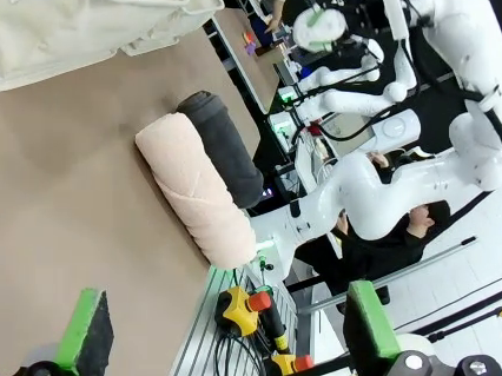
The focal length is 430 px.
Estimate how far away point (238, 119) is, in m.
1.05
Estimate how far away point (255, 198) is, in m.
0.71
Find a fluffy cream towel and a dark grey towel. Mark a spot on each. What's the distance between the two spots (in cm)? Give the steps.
Fluffy cream towel: pixel (187, 177), depth ≈ 51.7 cm
Dark grey towel: pixel (203, 106), depth ≈ 65.7 cm
Difference in the image plane ≈ 11.0 cm
Depth difference = 65.7 − 51.7 = 14.0 cm
Total distance = √(difference in the image plane² + depth difference²) = √(11.0² + 14.0²) = 17.8 cm
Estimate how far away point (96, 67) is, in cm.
52.2
